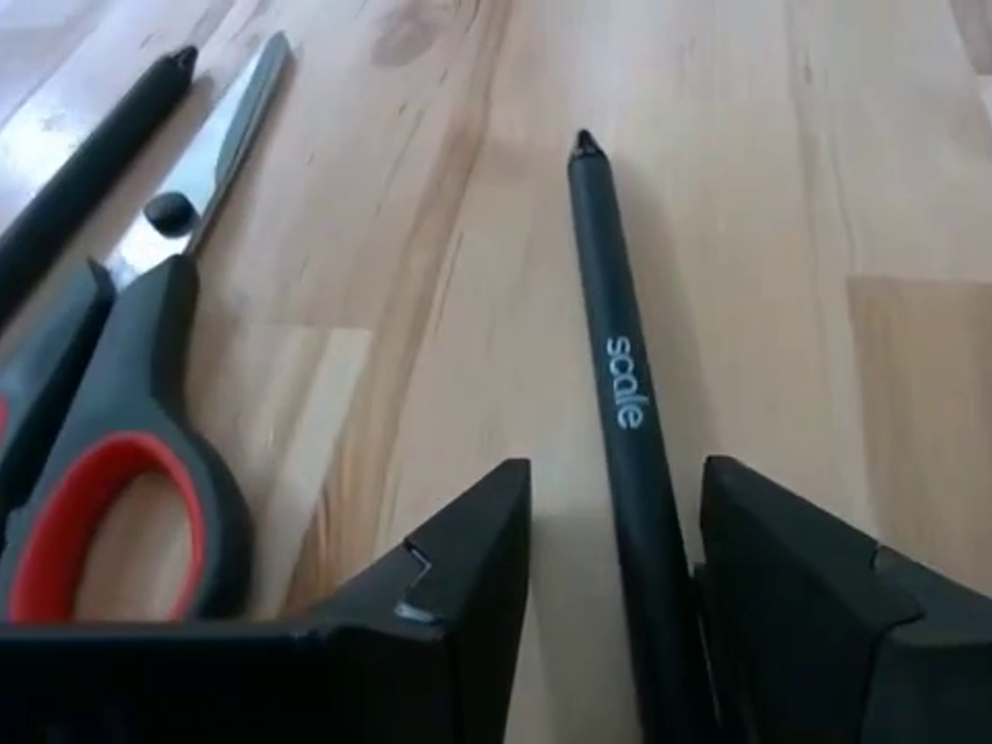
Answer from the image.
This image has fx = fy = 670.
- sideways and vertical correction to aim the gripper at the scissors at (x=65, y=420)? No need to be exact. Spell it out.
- Nine centimetres left, one centimetre up
